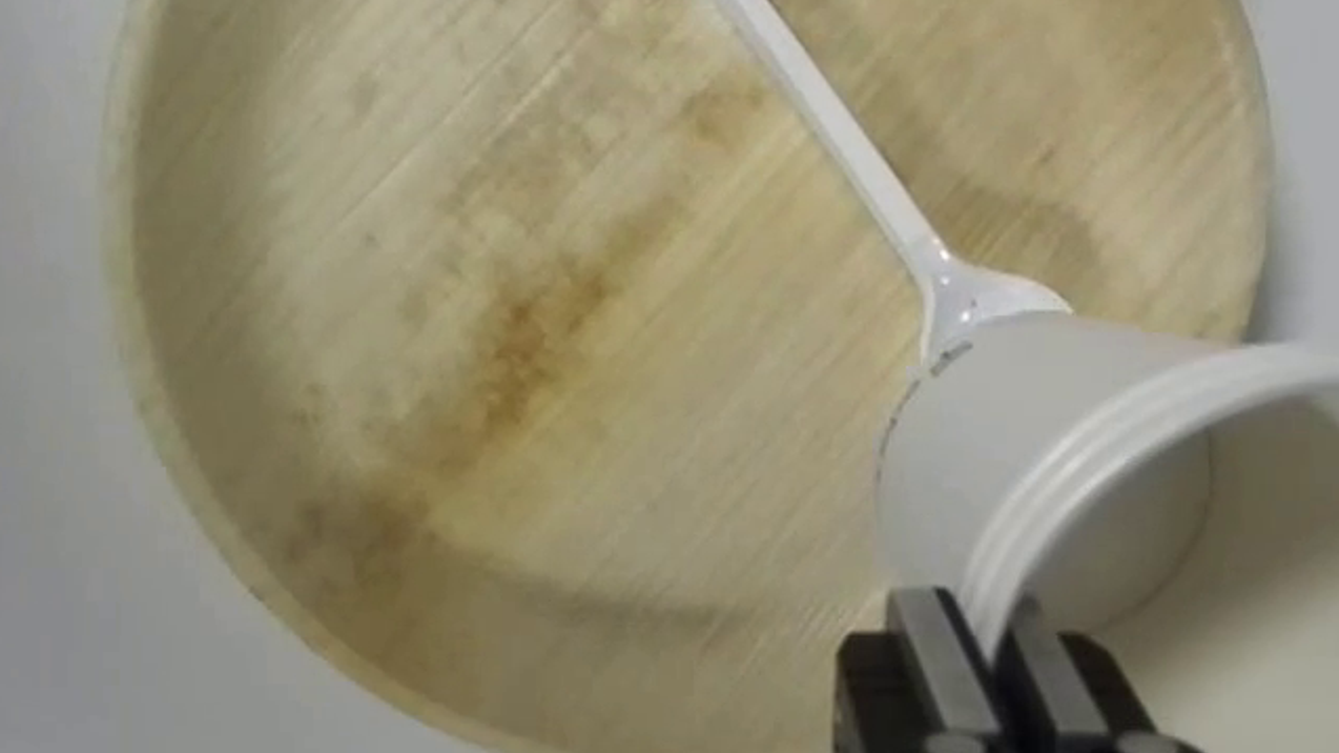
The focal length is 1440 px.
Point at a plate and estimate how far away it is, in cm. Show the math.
Pixel: (495, 287)
Edge pixels: (112, 272), (1262, 272)
Apparent size = 1262 - 112 = 1150 px
True size: about 25.0 cm
Distance from the camera = focal length * true size / apparent size = 1440 * 25.0 / 1150 = 31.3 cm
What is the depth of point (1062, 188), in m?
0.332
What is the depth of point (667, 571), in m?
0.363
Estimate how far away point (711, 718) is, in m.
0.359
